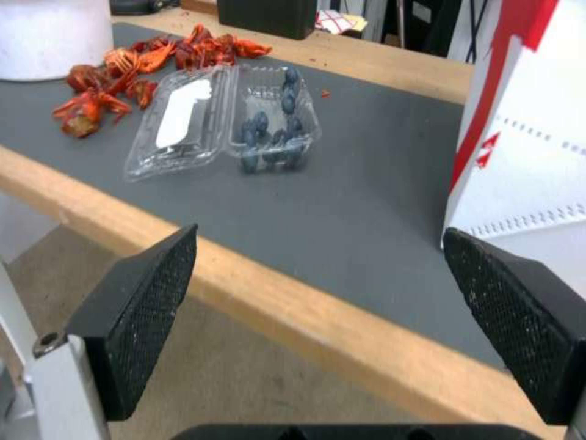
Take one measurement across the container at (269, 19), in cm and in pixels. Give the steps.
Actual span ≈ 23.5 cm
Opposite edges: (219, 19), (314, 19)
Span in the image = 314 − 219 = 95 px
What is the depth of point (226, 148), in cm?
30.7
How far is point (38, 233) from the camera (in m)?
1.343
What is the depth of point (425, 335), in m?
0.210
